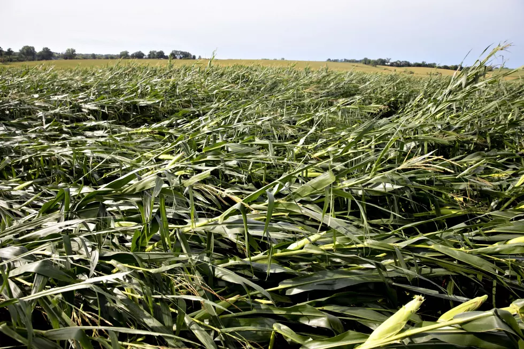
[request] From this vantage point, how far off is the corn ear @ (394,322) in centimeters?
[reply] 101.1 cm
